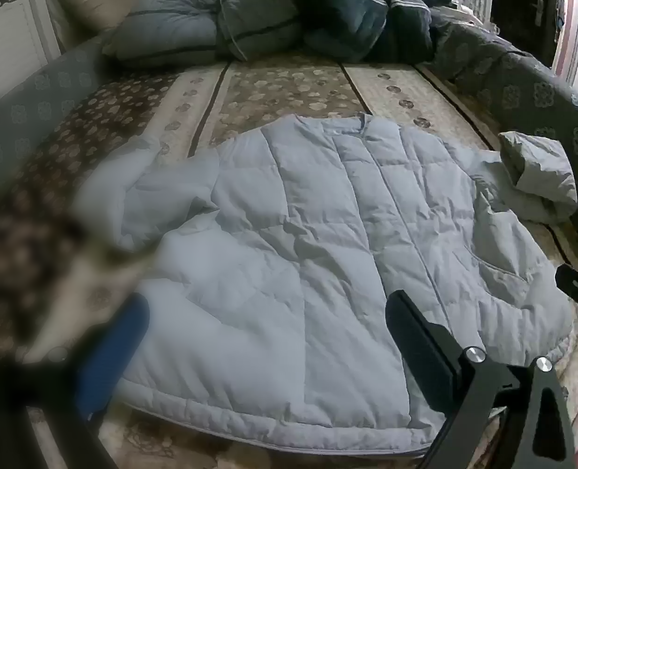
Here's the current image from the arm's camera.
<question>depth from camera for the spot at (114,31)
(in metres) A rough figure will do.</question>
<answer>0.95</answer>
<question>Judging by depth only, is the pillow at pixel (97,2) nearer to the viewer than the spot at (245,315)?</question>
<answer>no</answer>
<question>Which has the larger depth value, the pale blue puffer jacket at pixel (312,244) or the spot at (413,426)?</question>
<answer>pale blue puffer jacket at pixel (312,244)</answer>
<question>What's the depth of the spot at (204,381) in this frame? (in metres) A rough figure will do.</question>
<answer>0.19</answer>
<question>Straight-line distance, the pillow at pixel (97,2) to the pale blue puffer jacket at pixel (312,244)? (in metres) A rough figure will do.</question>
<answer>1.79</answer>
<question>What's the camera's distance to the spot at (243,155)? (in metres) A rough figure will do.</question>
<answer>0.52</answer>
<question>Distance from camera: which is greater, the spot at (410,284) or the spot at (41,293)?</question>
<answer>spot at (41,293)</answer>
